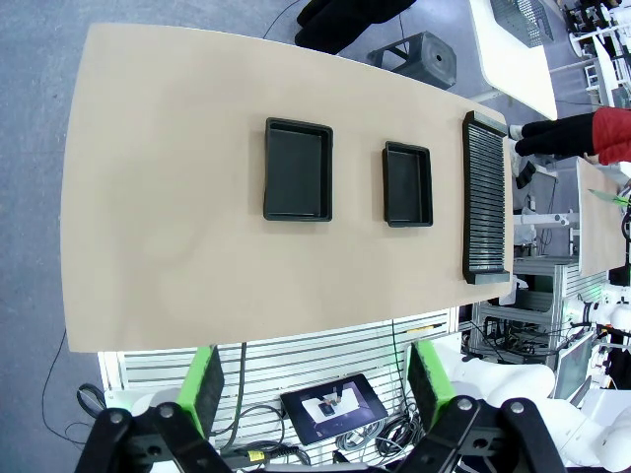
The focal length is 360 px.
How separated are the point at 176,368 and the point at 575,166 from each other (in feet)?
13.373

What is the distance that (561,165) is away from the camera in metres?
2.948

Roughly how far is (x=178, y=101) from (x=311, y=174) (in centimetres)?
29.0

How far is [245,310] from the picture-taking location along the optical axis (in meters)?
0.637

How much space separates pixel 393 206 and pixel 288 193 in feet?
0.852

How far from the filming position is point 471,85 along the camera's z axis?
2.262m

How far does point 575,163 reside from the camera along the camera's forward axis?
3059 mm

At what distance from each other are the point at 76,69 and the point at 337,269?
1360mm

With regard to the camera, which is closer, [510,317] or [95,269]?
[95,269]

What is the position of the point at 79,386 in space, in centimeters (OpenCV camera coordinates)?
(-99.5, 61.1, 117.0)

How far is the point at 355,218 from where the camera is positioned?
747 mm

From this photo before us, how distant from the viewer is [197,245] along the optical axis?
1.948 feet

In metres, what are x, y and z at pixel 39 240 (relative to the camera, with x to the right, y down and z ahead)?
(-1.085, -0.002, 1.097)

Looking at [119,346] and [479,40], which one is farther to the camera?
[479,40]

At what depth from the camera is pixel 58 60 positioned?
107.1 cm

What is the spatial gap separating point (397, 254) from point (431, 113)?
385 millimetres

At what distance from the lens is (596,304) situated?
136.4 cm

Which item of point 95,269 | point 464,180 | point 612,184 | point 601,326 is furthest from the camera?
point 601,326

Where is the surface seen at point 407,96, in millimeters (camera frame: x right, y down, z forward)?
(228, -362, 816)

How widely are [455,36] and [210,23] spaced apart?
180.8 cm

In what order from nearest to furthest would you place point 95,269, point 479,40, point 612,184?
point 95,269 < point 479,40 < point 612,184

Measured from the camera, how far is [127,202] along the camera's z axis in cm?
53.4

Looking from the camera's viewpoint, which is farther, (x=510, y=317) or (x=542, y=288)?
(x=542, y=288)
